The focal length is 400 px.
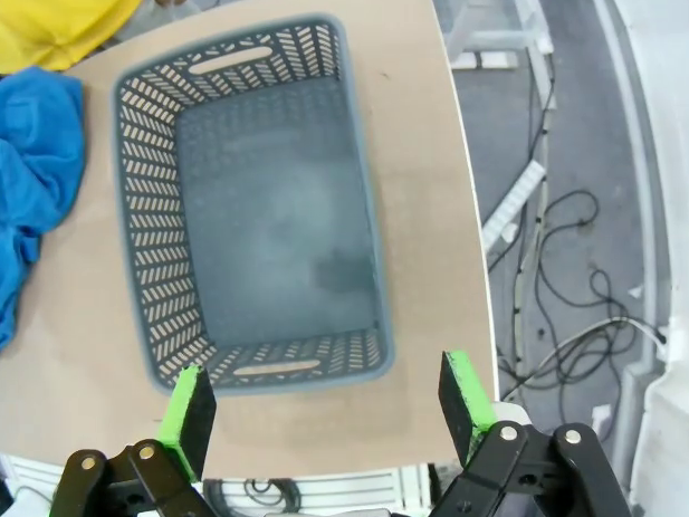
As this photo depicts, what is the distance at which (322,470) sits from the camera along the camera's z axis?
457 millimetres

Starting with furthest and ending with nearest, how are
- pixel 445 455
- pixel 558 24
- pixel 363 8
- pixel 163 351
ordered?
pixel 558 24 > pixel 445 455 > pixel 363 8 > pixel 163 351

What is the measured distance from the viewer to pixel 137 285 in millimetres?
329

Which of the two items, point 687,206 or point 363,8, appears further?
point 687,206

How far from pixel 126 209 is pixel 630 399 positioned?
174.9cm

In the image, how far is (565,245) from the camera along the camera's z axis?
125.7 cm

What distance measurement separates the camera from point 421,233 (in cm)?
42.6

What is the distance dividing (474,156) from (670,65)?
824 millimetres

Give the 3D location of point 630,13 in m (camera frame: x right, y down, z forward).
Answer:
(1.077, -0.933, 1.051)

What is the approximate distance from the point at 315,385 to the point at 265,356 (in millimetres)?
93

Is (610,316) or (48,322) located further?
(610,316)

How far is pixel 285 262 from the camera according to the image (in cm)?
43.6

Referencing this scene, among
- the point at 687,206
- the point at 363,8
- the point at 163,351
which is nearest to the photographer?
the point at 163,351

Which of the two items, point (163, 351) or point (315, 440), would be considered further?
point (315, 440)

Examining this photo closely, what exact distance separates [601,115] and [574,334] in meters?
0.805

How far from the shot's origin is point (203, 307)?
0.446 metres

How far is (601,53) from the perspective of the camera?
1.189 meters

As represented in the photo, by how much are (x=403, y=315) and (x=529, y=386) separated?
1132 millimetres

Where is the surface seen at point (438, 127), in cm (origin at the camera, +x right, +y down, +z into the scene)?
(10.1, -14.1, 41.5)

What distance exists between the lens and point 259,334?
0.444m

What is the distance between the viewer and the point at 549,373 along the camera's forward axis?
1.297 meters

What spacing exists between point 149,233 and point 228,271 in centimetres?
10.7

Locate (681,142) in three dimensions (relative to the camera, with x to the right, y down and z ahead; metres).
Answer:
(1.149, -0.404, 0.998)
